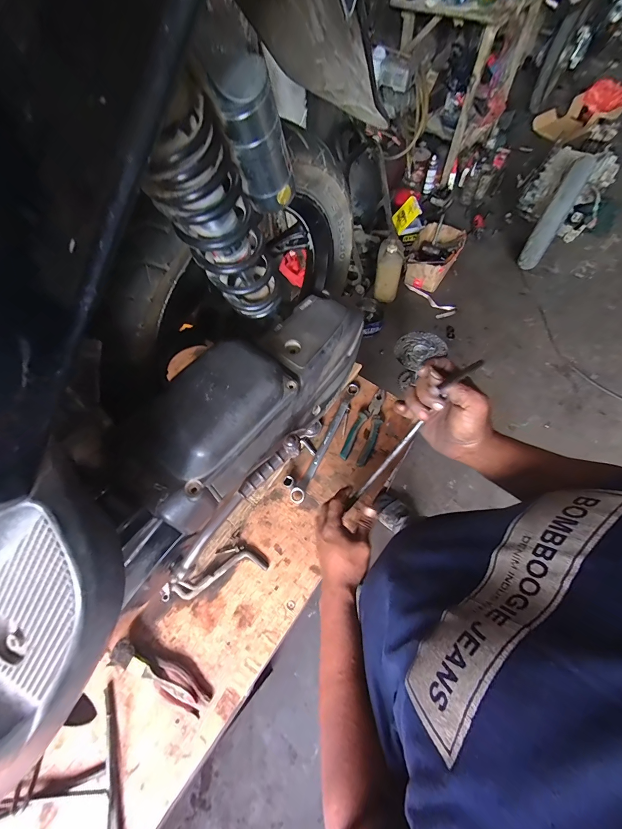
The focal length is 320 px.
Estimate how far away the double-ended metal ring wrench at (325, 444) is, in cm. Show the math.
Opposite edges: (354, 382), (293, 503)
Actual span across the line of sight ≈ 28.8 cm
Span in the image = √((354 - 293)² + (503 - 382)²) = 136 px
Depth = focal length × actual span / span in the image = 320 × 28.8 / 136 = 67.8 cm
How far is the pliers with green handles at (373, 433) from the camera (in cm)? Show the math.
Opposite edges: (385, 394), (355, 463)
Actual span across the line of sight ≈ 15.8 cm
Span in the image = √((385 - 355)² + (463 - 394)²) = 75 px
Depth = focal length × actual span / span in the image = 320 × 15.8 / 75 = 67.4 cm
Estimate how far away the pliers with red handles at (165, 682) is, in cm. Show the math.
Opposite edges: (114, 647), (208, 704)
Actual span across the line of sight ≈ 18.0 cm
Span in the image = √((208 - 114)² + (704 - 647)²) = 110 px
Depth = focal length × actual span / span in the image = 320 × 18.0 / 110 = 52.4 cm
